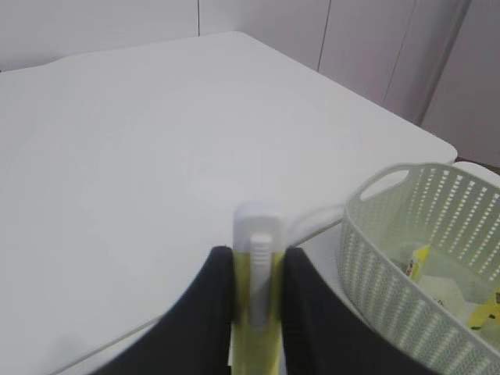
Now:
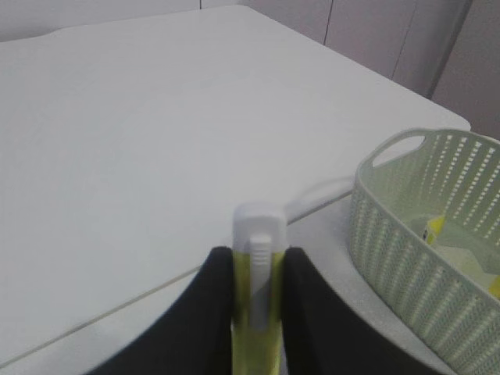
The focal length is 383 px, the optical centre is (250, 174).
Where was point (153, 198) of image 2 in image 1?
[153, 228]
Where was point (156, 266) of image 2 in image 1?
[157, 295]
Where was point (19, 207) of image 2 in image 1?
[26, 238]
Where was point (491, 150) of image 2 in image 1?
[472, 183]
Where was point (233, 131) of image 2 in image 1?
[230, 160]
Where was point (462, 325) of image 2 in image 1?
[442, 354]
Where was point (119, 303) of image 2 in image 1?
[122, 333]
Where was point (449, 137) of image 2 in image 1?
[432, 170]
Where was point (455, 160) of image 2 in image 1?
[439, 191]
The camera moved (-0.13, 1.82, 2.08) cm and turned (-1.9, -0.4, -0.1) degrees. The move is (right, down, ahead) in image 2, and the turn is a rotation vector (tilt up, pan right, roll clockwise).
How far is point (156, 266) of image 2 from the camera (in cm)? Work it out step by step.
Same point in image 1: (157, 295)
Lens distortion: small
Without the rotation = (157, 295) rotated by (1.9, 0.4, 0.1) degrees = (161, 281)
Disparity in y = 281 - 266 = 15 px
Pixels from centre = 281 - 174 = 107 px
Depth = (focal length * move down - pixels from centre * move ahead) / disparity = (383 * 1.82 - 107 * 2.08) / 15 = (697.06 - 222.56) / 15 = 474.5 / 15 = 31.6 cm
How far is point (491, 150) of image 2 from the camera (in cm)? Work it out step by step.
Same point in image 1: (472, 183)
Lens distortion: small
Without the rotation = (472, 183) rotated by (1.9, 0.4, 0.1) degrees = (476, 171)
Disparity in y = 171 - 150 = 21 px
Pixels from centre = 171 - 174 = -3 px
Depth = (focal length * move down - pixels from centre * move ahead) / disparity = (383 * 1.82 - (-3) * 2.08) / 21 = (697.06 - (-6.24)) / 21 = 703.3 / 21 = 33.5 cm
